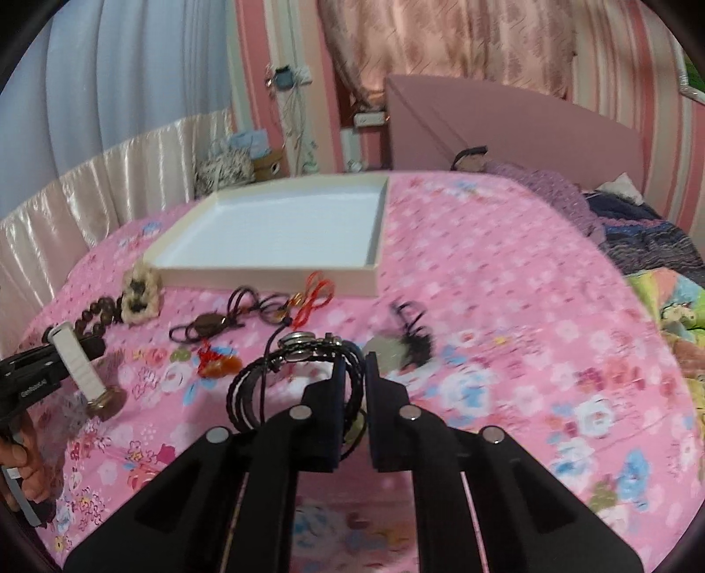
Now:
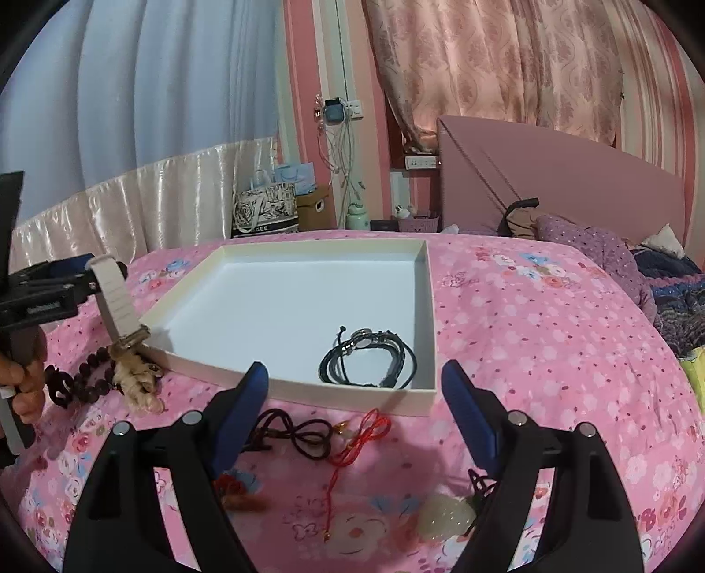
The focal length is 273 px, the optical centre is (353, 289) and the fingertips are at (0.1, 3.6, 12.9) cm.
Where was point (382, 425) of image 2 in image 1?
[327, 286]
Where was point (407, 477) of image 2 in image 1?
[351, 328]
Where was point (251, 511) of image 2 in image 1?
[229, 373]
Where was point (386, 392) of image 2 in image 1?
[334, 270]
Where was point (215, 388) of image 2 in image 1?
[200, 294]
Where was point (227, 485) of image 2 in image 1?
[210, 357]
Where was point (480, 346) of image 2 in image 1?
[407, 240]
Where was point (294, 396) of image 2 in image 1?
[261, 284]
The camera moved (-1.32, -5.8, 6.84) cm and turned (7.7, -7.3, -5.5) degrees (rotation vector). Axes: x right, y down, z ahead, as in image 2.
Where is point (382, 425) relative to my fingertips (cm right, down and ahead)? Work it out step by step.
In image 1: (327, 286)
Lens distortion: too large to triangulate
Depth ≈ 17.3 cm
Right of the camera ≈ 2.1 cm
Down from the camera ≈ 9.6 cm
From the fingertips = (right, down, depth) - fingertips = (2.1, 9.6, 17.3) - (0.1, 3.6, 12.9) = (2.0, 6.0, 4.4) cm
Between the fingers? no
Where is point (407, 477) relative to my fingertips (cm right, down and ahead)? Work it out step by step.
In image 1: (351, 328)
Lens distortion: too large to triangulate
Depth ≈ 13.8 cm
Right of the camera ≈ 3.4 cm
Down from the camera ≈ 11.7 cm
From the fingertips = (right, down, depth) - fingertips = (3.4, 11.7, 13.8) - (0.1, 3.6, 12.9) = (3.3, 8.1, 0.9) cm
Between the fingers? no
